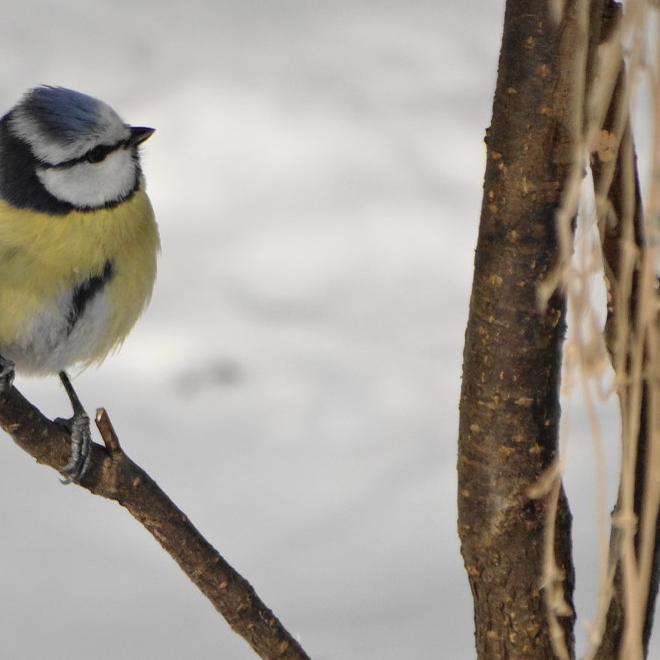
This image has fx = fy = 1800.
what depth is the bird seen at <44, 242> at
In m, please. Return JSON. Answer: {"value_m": 0.398}
